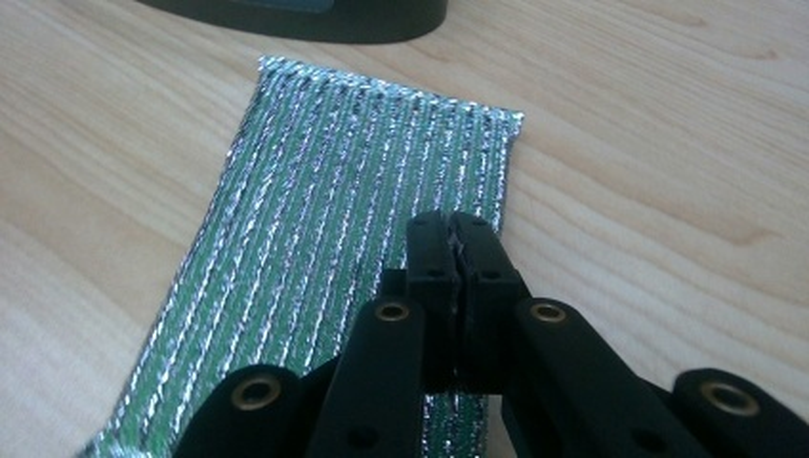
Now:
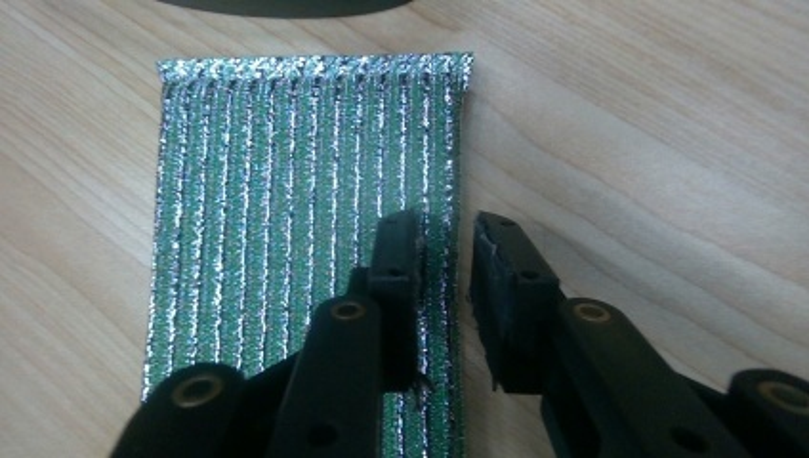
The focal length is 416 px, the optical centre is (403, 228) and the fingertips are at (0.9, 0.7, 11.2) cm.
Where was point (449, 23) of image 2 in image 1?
[439, 56]
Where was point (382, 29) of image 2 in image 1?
[388, 56]
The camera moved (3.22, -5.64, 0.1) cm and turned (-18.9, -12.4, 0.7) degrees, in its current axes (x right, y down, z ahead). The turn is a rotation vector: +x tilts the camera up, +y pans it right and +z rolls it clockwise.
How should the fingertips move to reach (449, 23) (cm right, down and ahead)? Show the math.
Same point in image 1: (439, 56)
Lens distortion: small
Without the rotation = (439, 56) rotated by (18.9, 12.4, -0.7) degrees = (551, -155)
Parallax in y = -155 − 23 = -178 px
Pixels from centre = -155 − 228 = -383 px
Depth = (focal length × move down − pixels from centre × move ahead) / parallax = (416 × (-5.64) − (-383) × 0.1) / (-178) = (-2346.24 − (-38.3)) / (-178) = -2307.94 / (-178) = 13.0 cm
Right of the camera = (x − centre x) × depth / focal length = (449 − 403) × 13.0 / 416 = 1.4 cm
Down from the camera = (y − centre y) × depth / focal length = (23 − 228) × 13.0 / 416 = -6.4 cm
Offset = (right, down, depth) − fingertips = (1.4, -6.4, 13.0) − (0.9, 0.7, 11.2) = (0.5, -7.1, 1.8) cm
If I closed now, would that point be between the fingertips? no
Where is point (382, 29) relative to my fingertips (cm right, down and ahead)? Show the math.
Same point in image 1: (388, 56)
Lens distortion: small
Without the rotation = (388, 56) rotated by (18.9, 12.4, -0.7) degrees = (483, -144)
Parallax in y = -144 − 29 = -173 px
Pixels from centre = -144 − 228 = -372 px
Depth = (focal length × move down − pixels from centre × move ahead) / parallax = (416 × (-5.64) − (-372) × 0.1) / (-173) = (-2346.24 − (-37.2)) / (-173) = -2309.04 / (-173) = 13.3 cm
Right of the camera = (x − centre x) × depth / focal length = (382 − 403) × 13.3 / 416 = -0.7 cm
Down from the camera = (y − centre y) × depth / focal length = (29 − 228) × 13.3 / 416 = -6.4 cm
Offset = (right, down, depth) − fingertips = (-0.7, -6.4, 13.3) − (0.9, 0.7, 11.2) = (-1.6, -7.1, 2.1) cm
If I closed now, would that point be between the fingertips? no
